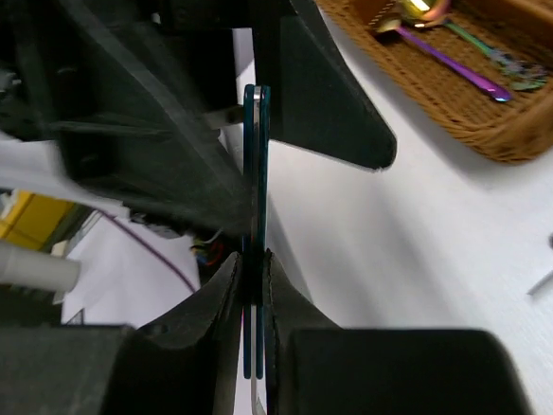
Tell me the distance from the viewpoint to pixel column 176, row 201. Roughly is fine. 12 cm
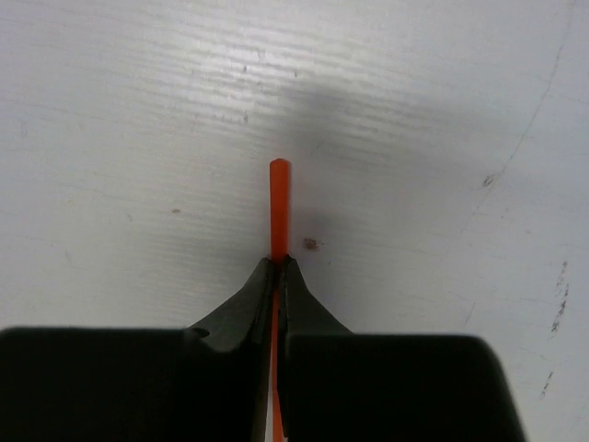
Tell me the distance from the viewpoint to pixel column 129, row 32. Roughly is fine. 12 cm
